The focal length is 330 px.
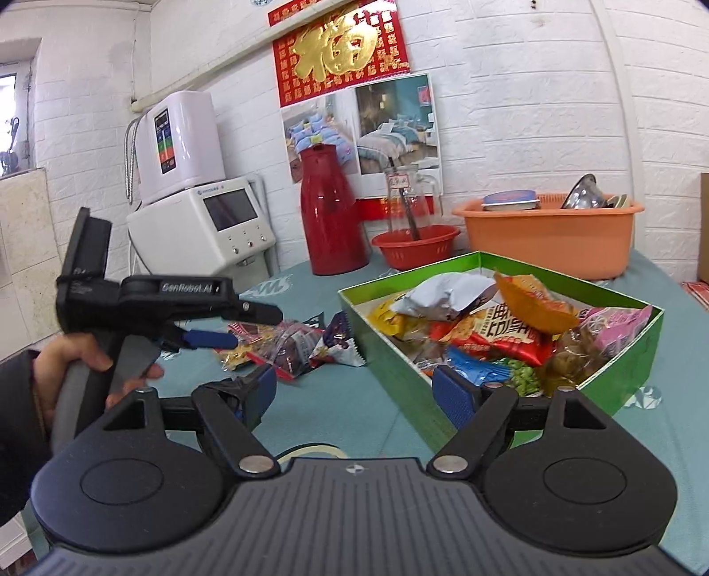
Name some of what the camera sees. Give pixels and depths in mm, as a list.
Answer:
- green box (629,355): 167 mm

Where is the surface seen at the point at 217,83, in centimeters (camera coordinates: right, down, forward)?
(-44.1, -64.8, 83.1)

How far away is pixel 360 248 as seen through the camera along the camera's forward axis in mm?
750

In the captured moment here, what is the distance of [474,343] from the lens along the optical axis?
0.773 feet

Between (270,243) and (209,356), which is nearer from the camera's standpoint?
(209,356)

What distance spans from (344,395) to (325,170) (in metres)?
0.521

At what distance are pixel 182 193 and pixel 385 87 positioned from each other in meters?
0.552

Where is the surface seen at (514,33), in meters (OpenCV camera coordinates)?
(0.340, -0.554, 0.494)

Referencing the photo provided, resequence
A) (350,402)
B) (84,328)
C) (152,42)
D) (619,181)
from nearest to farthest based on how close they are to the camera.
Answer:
(84,328) < (350,402) < (619,181) < (152,42)

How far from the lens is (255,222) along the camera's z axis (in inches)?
34.40

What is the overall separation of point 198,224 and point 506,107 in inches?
29.84

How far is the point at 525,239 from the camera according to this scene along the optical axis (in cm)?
43.6

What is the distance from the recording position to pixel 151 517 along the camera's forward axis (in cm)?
3.6

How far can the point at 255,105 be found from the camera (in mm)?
810

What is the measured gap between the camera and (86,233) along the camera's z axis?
0.577ft

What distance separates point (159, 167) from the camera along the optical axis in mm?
763

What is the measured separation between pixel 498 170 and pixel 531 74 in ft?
0.789

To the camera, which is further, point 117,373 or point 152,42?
point 152,42
